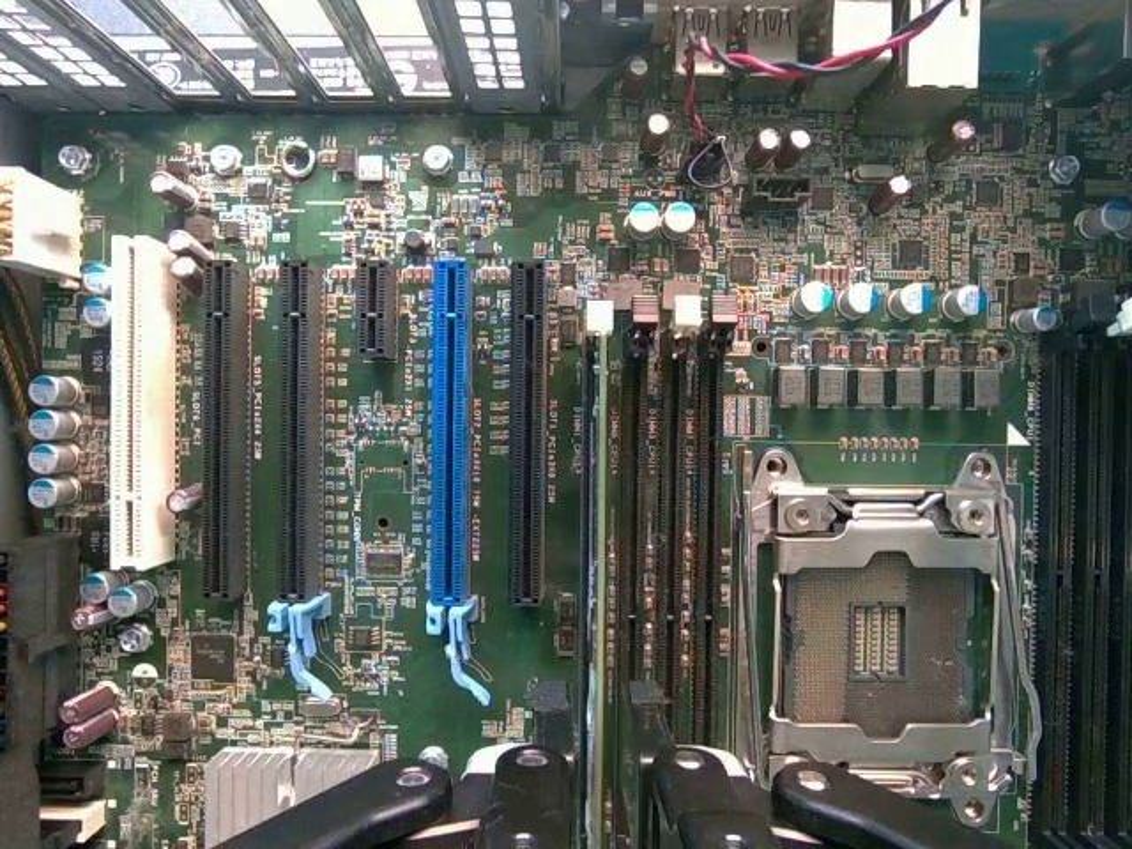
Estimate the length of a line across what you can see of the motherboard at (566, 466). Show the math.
Actual span: about 26.7 cm
Edge pixels: (64, 469), (1037, 465)
Span in pixels = sqrt((1037 - 64)^2 + (469 - 465)^2) = 973 px
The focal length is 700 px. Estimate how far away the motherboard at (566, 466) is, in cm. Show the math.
Distance = focal length * actual span / span in pixels = 700 * 26.7 / 973 = 19.2 cm
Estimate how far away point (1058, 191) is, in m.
0.189
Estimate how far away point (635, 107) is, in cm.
18.9
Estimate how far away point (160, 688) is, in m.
0.192
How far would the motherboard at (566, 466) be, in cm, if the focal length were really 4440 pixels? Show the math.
Distance = focal length * actual span / span in pixels = 4440 * 26.7 / 973 = 121.8 cm
